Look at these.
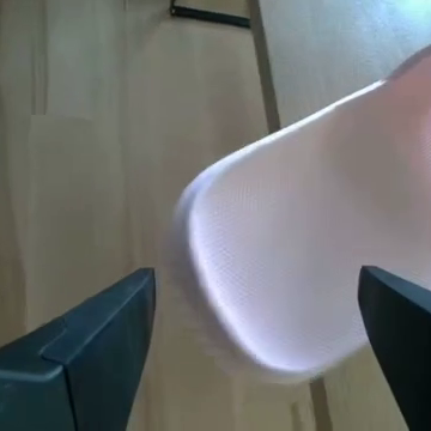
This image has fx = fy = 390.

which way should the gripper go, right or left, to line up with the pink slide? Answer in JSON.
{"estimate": "right"}
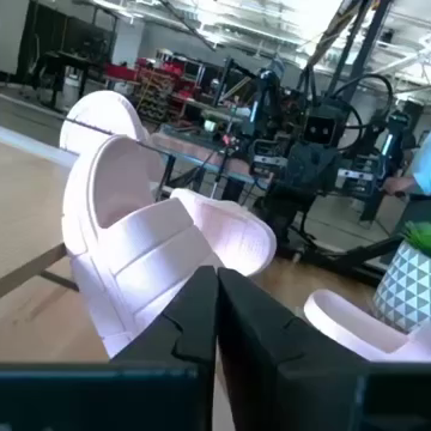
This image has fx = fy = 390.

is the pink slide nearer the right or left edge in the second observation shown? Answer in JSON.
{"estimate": "left"}
